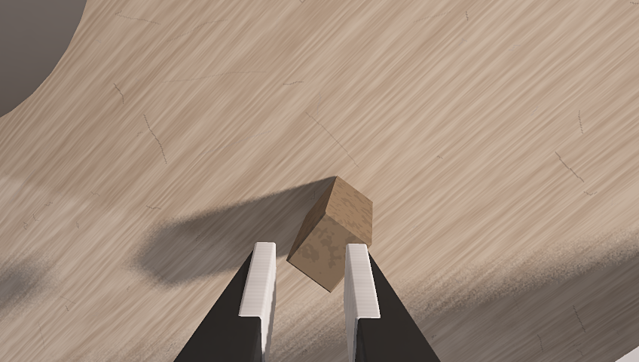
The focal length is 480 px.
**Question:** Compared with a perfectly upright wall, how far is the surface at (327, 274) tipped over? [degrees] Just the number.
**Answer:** 90

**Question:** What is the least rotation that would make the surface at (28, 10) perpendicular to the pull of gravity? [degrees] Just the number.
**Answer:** 88

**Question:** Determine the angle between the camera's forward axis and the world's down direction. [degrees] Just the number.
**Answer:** 16

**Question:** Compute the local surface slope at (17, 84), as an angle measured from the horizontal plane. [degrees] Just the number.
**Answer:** 88

